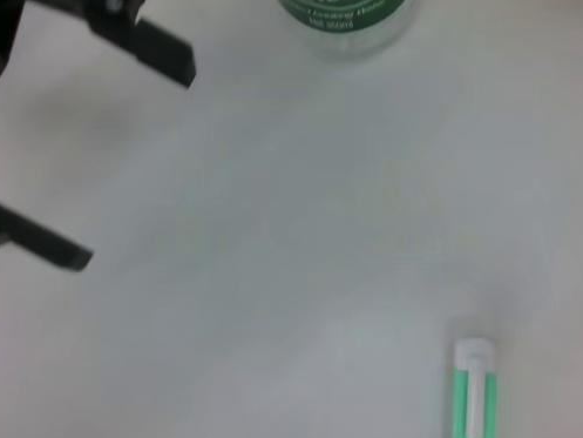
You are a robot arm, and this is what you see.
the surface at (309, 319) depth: 27.9 cm
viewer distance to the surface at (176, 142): 30.3 cm
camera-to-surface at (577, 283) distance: 26.4 cm
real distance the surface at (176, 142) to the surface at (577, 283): 17.0 cm
